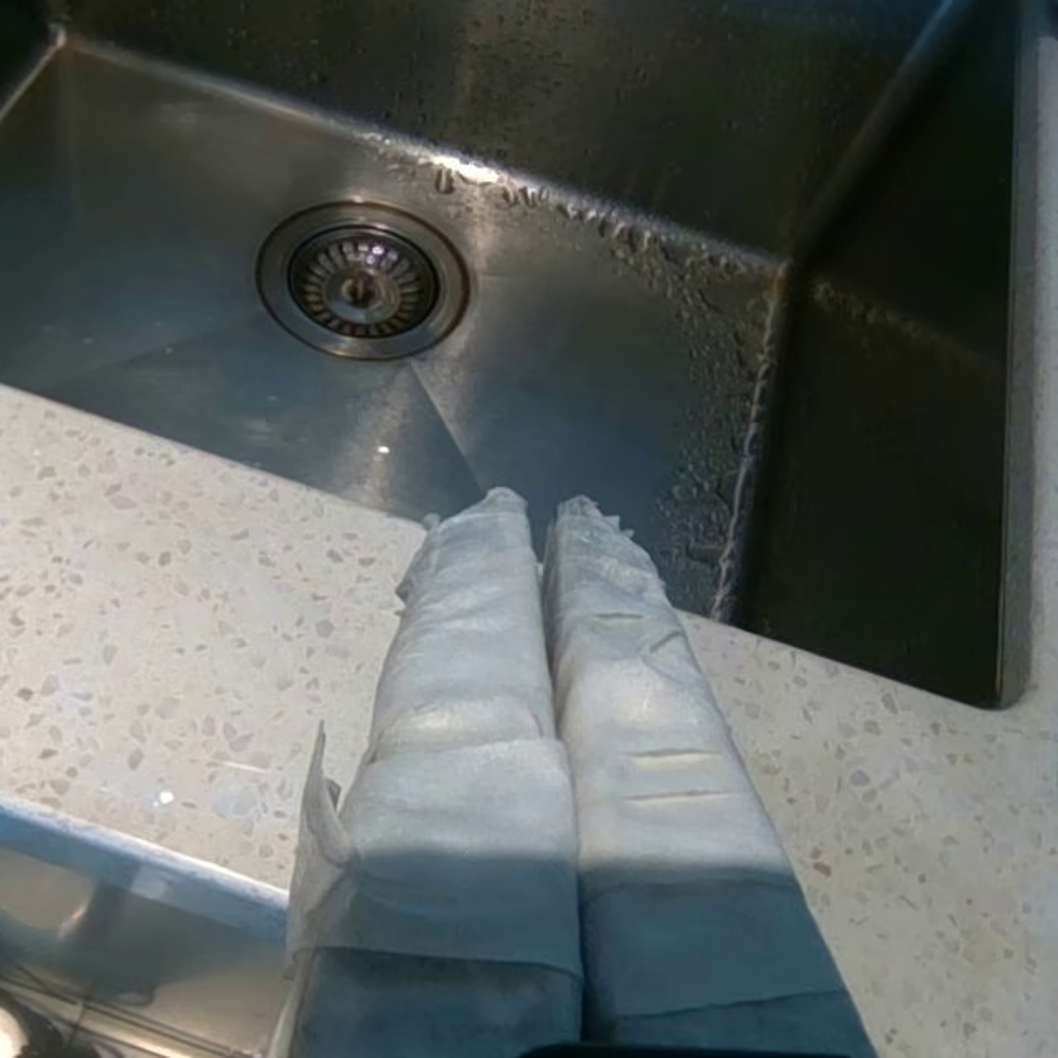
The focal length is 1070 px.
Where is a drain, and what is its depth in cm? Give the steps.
Pixel: (362, 278)
Endpoints: (258, 281), (466, 281)
Apparent span = 466 - 258 = 208 px
Real span: about 11.7 cm
Distance from the camera = focal length * real span / apparent span = 1070 * 11.7 / 208 = 60.2 cm
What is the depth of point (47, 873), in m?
0.245
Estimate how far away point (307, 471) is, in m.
0.533
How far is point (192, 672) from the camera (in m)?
0.234
